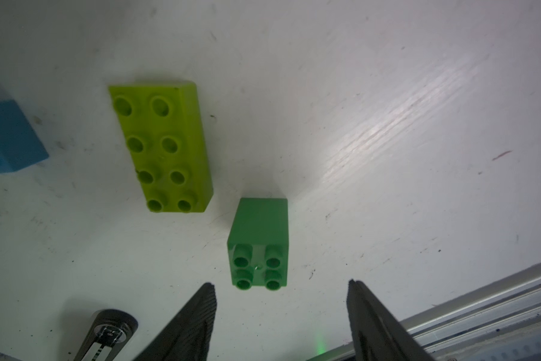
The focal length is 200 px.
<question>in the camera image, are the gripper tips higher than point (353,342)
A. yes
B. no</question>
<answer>A</answer>
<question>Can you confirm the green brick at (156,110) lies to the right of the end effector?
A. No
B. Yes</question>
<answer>A</answer>
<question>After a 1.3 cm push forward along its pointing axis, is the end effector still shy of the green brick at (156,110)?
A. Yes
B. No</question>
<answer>A</answer>
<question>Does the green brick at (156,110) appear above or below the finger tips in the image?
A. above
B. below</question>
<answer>A</answer>
